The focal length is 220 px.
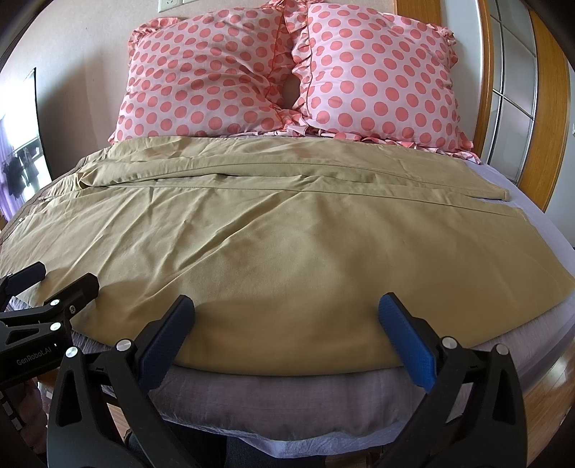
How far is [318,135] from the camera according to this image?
0.403 meters

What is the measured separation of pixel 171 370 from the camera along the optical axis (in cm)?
8.2

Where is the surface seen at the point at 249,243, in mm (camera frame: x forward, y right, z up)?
(154, -26, -6)

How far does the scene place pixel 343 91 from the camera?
1.153ft

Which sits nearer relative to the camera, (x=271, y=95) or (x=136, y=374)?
(x=136, y=374)

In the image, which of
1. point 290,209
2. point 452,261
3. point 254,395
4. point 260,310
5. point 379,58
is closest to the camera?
point 254,395

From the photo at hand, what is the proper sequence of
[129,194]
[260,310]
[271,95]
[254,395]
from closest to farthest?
[254,395]
[260,310]
[129,194]
[271,95]

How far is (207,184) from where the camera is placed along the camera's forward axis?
22.7 centimetres

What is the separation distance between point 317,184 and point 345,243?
87 millimetres

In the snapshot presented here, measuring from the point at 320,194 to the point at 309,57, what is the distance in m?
0.410

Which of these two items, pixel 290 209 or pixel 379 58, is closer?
pixel 290 209

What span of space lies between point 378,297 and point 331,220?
77mm

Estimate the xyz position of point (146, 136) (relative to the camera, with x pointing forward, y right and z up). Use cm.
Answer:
(37.4, -30.5, 21.1)

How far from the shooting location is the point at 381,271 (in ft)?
0.430

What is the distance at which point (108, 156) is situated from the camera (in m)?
0.377

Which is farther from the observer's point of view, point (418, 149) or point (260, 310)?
point (418, 149)

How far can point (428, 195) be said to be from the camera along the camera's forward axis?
210 mm

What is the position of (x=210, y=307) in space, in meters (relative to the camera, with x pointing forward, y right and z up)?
(0.112, -0.042, -0.040)

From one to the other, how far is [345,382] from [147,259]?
152mm

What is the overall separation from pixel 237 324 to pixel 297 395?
0.155 feet

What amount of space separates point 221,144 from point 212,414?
0.376 m

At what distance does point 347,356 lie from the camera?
0.294ft

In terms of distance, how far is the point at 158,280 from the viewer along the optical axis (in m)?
0.126
